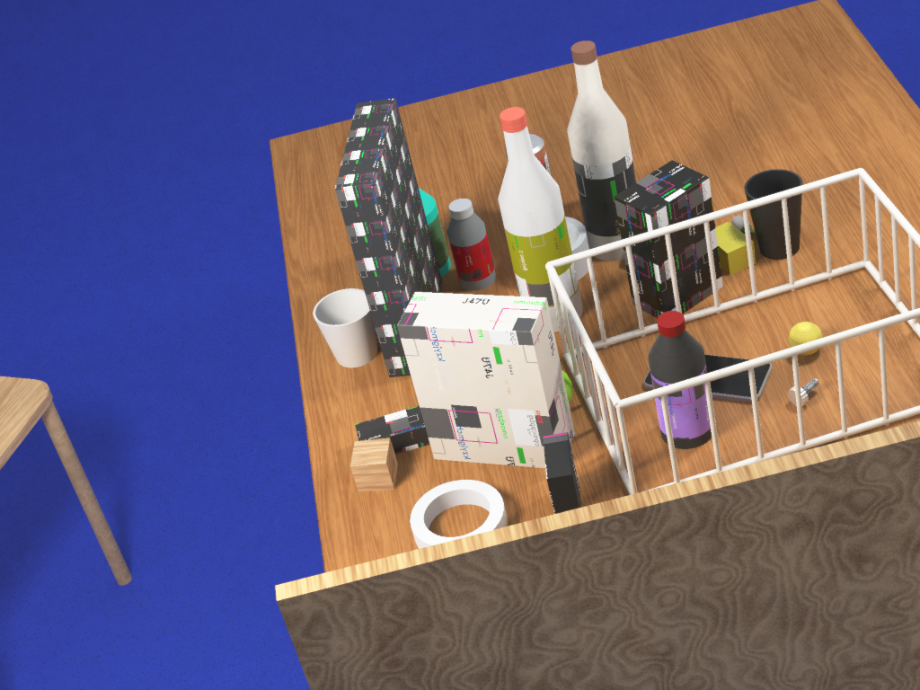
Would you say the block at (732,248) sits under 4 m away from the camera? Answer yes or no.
Yes.
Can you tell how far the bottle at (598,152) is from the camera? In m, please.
2.15 m.
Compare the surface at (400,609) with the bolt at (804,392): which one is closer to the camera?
The surface at (400,609).
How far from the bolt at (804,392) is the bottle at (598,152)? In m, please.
0.42 m.
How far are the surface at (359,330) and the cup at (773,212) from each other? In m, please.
0.54 m.
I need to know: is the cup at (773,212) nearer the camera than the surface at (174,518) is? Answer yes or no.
Yes.
